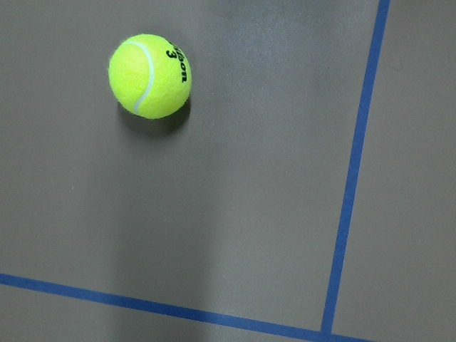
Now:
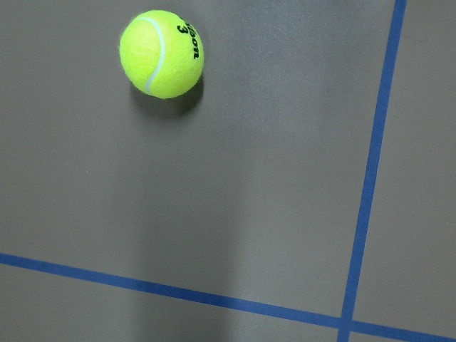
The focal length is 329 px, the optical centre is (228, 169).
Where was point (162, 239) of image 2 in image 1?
[147, 256]
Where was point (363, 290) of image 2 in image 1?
[341, 305]
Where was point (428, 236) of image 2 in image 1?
[402, 253]
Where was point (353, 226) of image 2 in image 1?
[333, 244]
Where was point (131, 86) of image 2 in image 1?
[119, 106]
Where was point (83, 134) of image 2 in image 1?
[69, 150]
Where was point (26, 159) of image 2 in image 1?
[10, 174]
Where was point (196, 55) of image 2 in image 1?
[184, 79]
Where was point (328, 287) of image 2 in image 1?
[309, 302]
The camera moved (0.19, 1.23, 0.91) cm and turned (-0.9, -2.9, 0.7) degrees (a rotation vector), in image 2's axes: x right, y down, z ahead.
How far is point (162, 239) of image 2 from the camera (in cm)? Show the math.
Match in image 1: (147, 256)
Lens distortion: small
With the camera's turn undone = (147, 256) rotated by (0.9, 2.9, -0.7) degrees = (166, 250)
Shift in y = 250 − 239 = 11 px
Pixels from centre = 250 − 169 = 81 px
Depth = (focal length × move down − pixels from centre × move ahead) / shift = (329 × 1.23 − 81 × 0.91) / 11 = (404.67 − 73.71) / 11 = 330.96 / 11 = 30.1 cm
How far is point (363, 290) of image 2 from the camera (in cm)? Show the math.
Match in image 1: (341, 305)
Lens distortion: small
With the camera's turn undone = (341, 305) rotated by (0.9, 2.9, -0.7) degrees = (361, 300)
Shift in y = 300 − 290 = 10 px
Pixels from centre = 300 − 169 = 131 px
Depth = (focal length × move down − pixels from centre × move ahead) / shift = (329 × 1.23 − 131 × 0.91) / 10 = (404.67 − 119.21) / 10 = 285.46 / 10 = 28.5 cm
